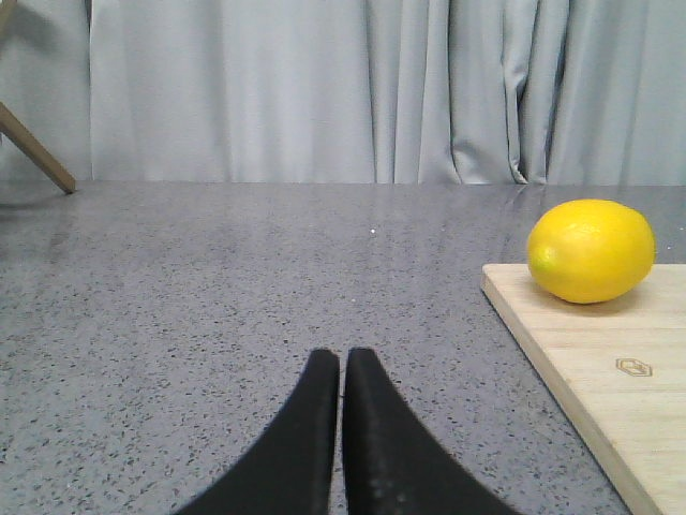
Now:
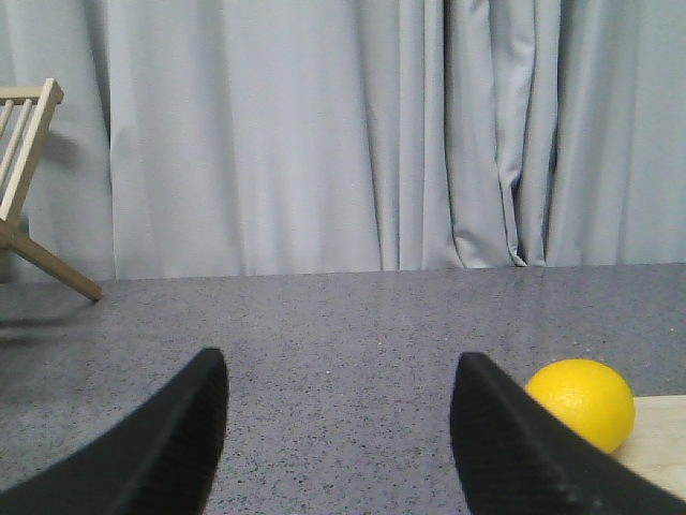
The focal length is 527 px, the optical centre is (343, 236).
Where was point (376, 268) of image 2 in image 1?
[370, 180]
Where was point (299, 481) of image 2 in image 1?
[282, 323]
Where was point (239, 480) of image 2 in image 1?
[216, 321]
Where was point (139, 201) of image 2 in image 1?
[120, 91]
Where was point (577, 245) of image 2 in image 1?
[580, 163]
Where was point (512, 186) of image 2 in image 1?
[518, 91]
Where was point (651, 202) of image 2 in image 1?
[658, 121]
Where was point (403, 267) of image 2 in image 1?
[398, 180]
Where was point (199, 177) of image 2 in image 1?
[185, 68]
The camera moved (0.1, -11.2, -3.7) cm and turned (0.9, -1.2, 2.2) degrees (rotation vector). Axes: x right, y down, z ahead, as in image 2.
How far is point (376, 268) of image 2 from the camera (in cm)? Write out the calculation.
Match in image 1: (370, 180)
Lens distortion: small
Corrected for the turn = (370, 180) rotated by (-0.9, 1.2, -2.2) degrees = (379, 187)
Disparity in y = 187 - 268 = -81 px
Pixels from centre = 187 - 236 = -49 px
Depth = (focal length * move down - pixels from centre * move ahead) / disparity = (527 * (-11.2) - (-49) * (-3.7)) / (-81) = (-5902.4 - 181.3) / (-81) = -6083.7 / (-81) = 75.1 cm
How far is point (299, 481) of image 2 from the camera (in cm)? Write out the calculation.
Match in image 1: (282, 323)
Lens distortion: small
Corrected for the turn = (282, 323) rotated by (-0.9, 1.2, -2.2) degrees = (297, 333)
Disparity in y = 333 - 481 = -148 px
Pixels from centre = 333 - 236 = 97 px
Depth = (focal length * move down - pixels from centre * move ahead) / disparity = (527 * (-11.2) - 97 * (-3.7)) / (-148) = (-5902.4 - (-358.9)) / (-148) = -5543.5 / (-148) = 37.5 cm
